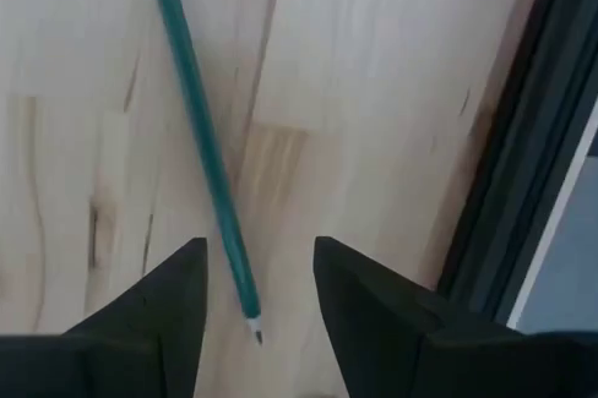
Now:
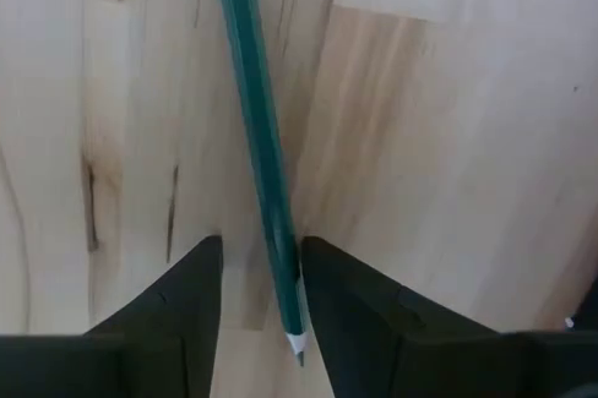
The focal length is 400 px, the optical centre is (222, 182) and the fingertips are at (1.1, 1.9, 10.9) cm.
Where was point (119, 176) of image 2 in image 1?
[114, 216]
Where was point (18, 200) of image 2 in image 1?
[46, 231]
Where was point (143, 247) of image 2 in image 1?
[126, 265]
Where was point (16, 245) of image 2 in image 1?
[39, 263]
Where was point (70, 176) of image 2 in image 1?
[81, 215]
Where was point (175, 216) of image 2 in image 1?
[150, 243]
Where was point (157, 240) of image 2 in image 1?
[136, 259]
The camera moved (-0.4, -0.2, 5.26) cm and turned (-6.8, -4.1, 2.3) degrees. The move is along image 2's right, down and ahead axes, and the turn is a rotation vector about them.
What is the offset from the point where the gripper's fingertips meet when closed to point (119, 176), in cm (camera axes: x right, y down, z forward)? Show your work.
Match in image 1: (114, 216)
Lens distortion: small
With the camera's turn undone = (114, 216) rotated by (6.8, 4.1, -2.3) degrees = (145, 172)
Shift in x = 145 - 119 = 26 px
Pixels from centre = 145 - 222 = -77 px
Depth = (focal length * move right - pixels from centre * move ahead) / shift = (400 * (-0.4) - (-77) * 5.26) / 26 = (-160 - (-405.02)) / 26 = 245.02 / 26 = 9.4 cm
Right of the camera = (x - centre x) * depth / focal length = (119 - 222) * 9.4 / 400 = -2.4 cm
Down from the camera = (y - centre y) * depth / focal length = (176 - 182) * 9.4 / 400 = -0.1 cm
Offset = (right, down, depth) - fingertips = (-2.4, -0.1, 9.4) - (1.1, 1.9, 10.9) = (-3.5, -2.0, -1.5) cm
Would the fingertips close on that exact spot? no
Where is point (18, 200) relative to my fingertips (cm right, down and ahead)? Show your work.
Match in image 1: (46, 231)
Lens distortion: small
With the camera's turn undone = (46, 231) rotated by (6.8, 4.1, -2.3) degrees = (82, 189)
Shift in x = 82 - 18 = 64 px
Pixels from centre = 82 - 222 = -140 px
Depth = (focal length * move right - pixels from centre * move ahead) / shift = (400 * (-0.4) - (-140) * 5.26) / 64 = (-160 - (-736.4)) / 64 = 576.4 / 64 = 9.0 cm
Right of the camera = (x - centre x) * depth / focal length = (18 - 222) * 9.0 / 400 = -4.6 cm
Down from the camera = (y - centre y) * depth / focal length = (200 - 182) * 9.0 / 400 = 0.4 cm
Offset = (right, down, depth) - fingertips = (-4.6, 0.4, 9.0) - (1.1, 1.9, 10.9) = (-5.7, -1.5, -1.9) cm
Would the fingertips close on that exact spot? no
